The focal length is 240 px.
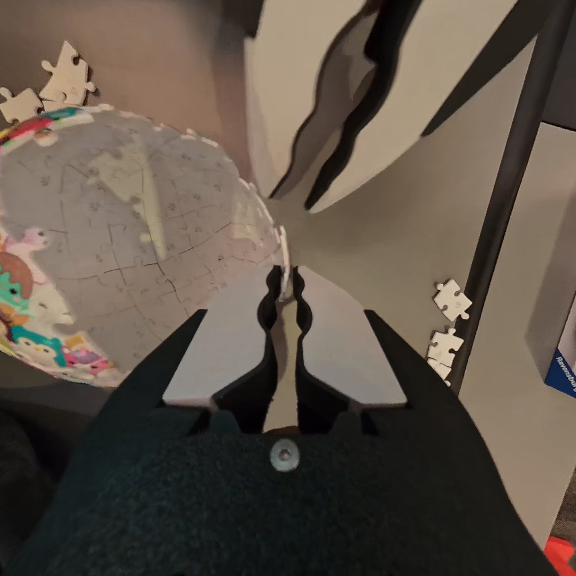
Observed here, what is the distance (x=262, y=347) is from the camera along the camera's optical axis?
78 mm

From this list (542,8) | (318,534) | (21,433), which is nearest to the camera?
(318,534)

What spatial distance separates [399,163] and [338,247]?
83 millimetres

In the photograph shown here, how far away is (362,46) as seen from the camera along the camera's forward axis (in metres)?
0.18

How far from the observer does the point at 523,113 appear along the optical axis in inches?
7.91

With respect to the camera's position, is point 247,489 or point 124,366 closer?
point 247,489

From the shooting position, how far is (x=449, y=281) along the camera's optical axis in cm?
21.4

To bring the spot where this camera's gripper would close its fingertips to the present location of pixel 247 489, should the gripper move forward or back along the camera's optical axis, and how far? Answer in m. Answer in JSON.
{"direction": "back", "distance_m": 0.099}

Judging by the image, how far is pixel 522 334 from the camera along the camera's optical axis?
23.1 cm

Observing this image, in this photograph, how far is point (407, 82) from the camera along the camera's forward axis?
0.269 feet

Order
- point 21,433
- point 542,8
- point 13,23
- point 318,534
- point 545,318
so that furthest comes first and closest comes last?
point 545,318
point 21,433
point 13,23
point 542,8
point 318,534

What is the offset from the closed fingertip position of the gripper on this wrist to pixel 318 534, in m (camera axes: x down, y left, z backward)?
(0.051, -0.006, 0.103)

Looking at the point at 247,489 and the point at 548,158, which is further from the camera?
the point at 548,158

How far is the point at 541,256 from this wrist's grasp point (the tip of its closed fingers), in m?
0.25

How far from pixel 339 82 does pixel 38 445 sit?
38.8 cm

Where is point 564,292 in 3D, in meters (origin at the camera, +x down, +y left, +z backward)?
(0.004, -0.260, -0.228)

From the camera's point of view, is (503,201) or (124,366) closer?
(124,366)

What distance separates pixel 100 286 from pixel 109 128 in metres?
0.06

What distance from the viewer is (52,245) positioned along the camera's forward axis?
2.94 inches

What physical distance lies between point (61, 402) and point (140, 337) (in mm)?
182

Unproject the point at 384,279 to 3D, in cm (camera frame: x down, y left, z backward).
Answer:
(-0.8, -8.5, -21.3)

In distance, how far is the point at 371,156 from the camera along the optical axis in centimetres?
10.0

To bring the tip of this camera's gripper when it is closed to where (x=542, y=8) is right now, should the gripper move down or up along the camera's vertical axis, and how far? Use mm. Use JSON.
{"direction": "up", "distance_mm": 72}

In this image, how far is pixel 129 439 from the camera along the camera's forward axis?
55 millimetres

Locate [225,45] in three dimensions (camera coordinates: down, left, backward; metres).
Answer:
(-0.177, 0.046, -0.176)

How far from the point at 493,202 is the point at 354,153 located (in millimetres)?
189

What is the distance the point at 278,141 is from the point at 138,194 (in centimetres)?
6.7
